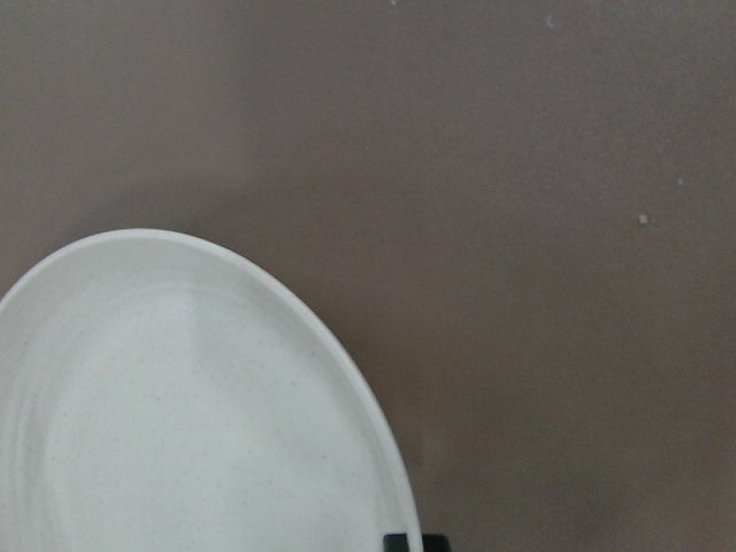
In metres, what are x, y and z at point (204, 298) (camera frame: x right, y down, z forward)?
(-0.061, 0.009, 0.197)

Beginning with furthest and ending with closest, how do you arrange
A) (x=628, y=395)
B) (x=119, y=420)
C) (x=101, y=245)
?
1. (x=119, y=420)
2. (x=101, y=245)
3. (x=628, y=395)

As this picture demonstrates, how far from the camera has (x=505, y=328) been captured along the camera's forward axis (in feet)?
0.58

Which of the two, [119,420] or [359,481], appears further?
[119,420]

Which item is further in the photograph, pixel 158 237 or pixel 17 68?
pixel 17 68

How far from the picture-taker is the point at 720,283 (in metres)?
0.16

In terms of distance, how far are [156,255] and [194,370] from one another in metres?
0.05

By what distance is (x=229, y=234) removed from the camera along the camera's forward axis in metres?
0.20

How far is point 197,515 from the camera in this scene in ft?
0.67

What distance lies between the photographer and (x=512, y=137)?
172 mm

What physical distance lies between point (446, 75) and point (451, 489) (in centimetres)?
14.1

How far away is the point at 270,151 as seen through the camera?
19.5cm

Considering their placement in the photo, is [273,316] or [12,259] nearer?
[273,316]

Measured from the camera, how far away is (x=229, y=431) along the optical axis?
19.9 cm

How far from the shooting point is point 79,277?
19.8 centimetres

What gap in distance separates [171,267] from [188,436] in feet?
0.22

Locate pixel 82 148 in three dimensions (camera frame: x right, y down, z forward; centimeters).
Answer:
(-11.8, -5.2, 21.9)

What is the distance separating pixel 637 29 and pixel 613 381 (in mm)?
108

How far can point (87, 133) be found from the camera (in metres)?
0.22

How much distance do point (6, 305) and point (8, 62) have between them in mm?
106

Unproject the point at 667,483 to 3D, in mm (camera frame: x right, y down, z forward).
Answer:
(93, 66, 166)

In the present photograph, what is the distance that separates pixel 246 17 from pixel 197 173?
60 millimetres

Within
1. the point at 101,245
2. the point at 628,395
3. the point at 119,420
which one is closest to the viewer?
the point at 628,395
